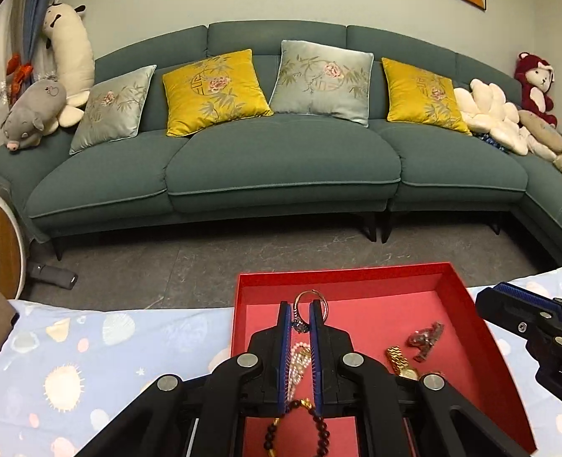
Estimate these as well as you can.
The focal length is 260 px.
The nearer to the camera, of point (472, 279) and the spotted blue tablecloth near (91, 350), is the spotted blue tablecloth near (91, 350).
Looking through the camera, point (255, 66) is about 103.0 centimetres away.
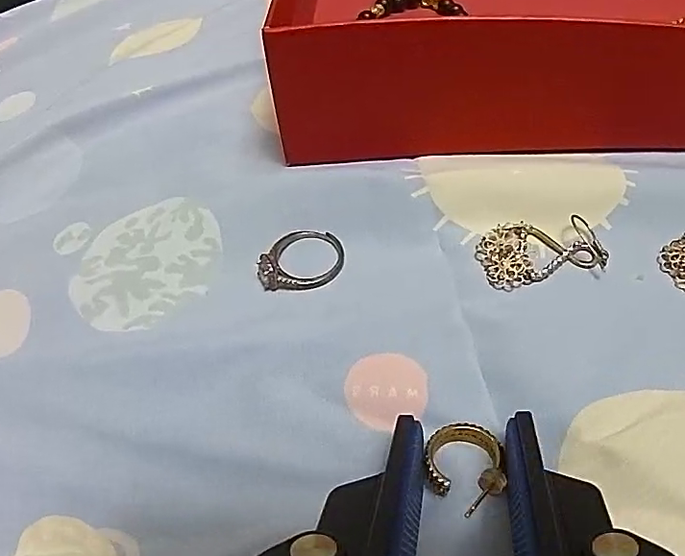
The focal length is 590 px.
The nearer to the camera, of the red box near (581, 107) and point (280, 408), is point (280, 408).
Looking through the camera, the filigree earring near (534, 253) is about 15.6 centimetres away.
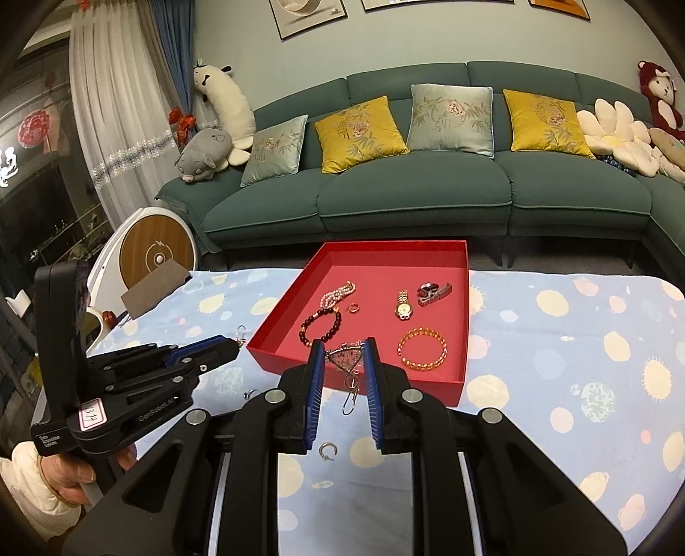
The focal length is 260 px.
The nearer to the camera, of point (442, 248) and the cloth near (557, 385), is the cloth near (557, 385).
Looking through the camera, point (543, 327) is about 25.1 centimetres away.
